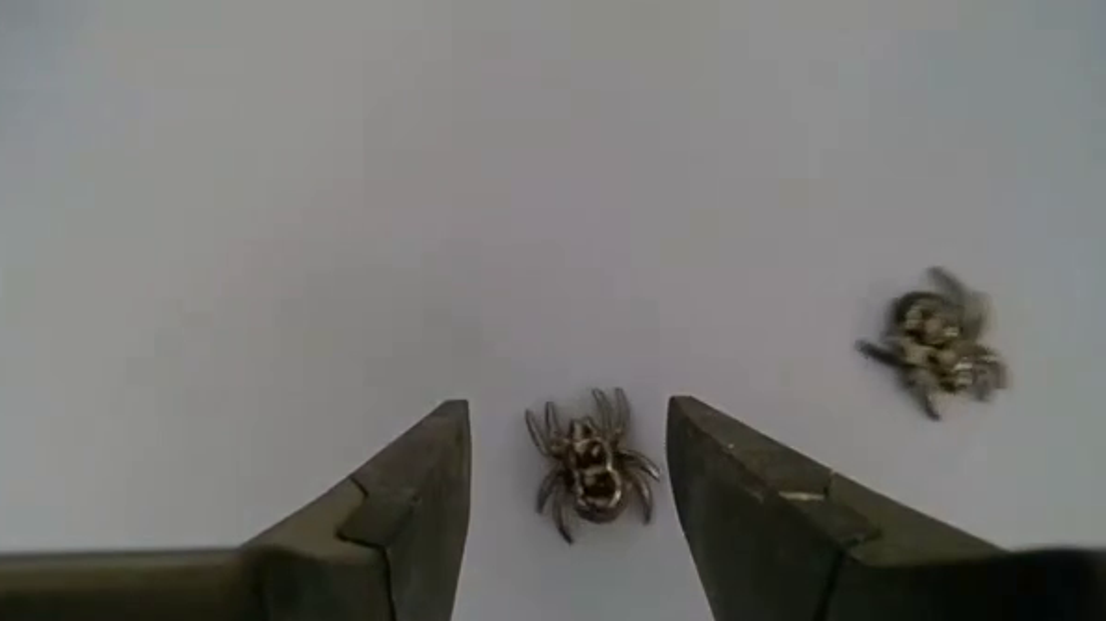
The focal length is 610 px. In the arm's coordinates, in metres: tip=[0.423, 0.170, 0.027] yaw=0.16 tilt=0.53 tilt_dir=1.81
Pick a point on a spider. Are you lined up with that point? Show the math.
Spider: pixel (588, 462)
Spot straight below the gripper: (563, 436)
Offset right in the image ≈ 0.005 m
Offset up in the image ≈ -0.006 m
Image right, in the arm's axes = (cos(yaw), sin(yaw)) = (cos(0.16), sin(0.16)) = (0.987, 0.159)
Image up, in the arm's axes = (-sin(yaw), cos(yaw)) = (-0.159, 0.987)
Move = offset right × image right + offset up × image up = 0.005 × (0.987, 0.159) + (-0.006) × (-0.159, 0.987) = (0.006, -0.005) m
Target = tip + move = (0.423, 0.170) + (0.006, -0.005) = (0.429, 0.165) m
Distance to move = √(0.006² + (-0.005)²) = 0.008 m
Lined up (within 0.02 m)? 0.008 < 0.02, so yes
